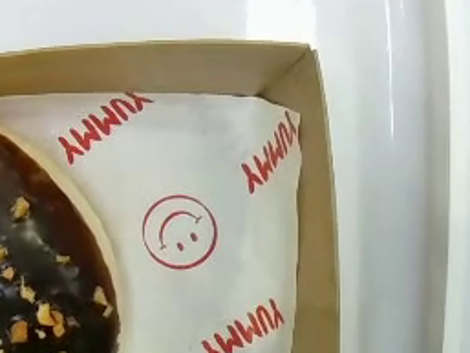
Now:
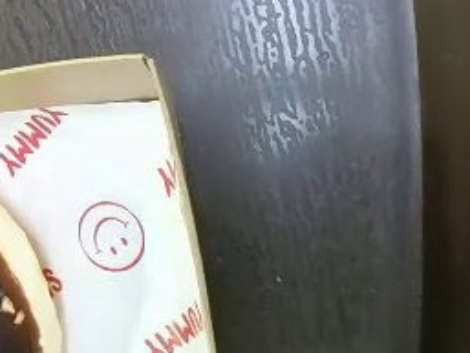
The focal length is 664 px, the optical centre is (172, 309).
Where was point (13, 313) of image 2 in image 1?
moved
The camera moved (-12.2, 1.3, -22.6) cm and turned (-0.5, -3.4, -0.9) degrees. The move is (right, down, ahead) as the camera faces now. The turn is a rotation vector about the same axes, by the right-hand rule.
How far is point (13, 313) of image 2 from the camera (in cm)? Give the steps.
Same point in image 1: it moved, so can't triangulate
Depth ≈ 14.8 cm
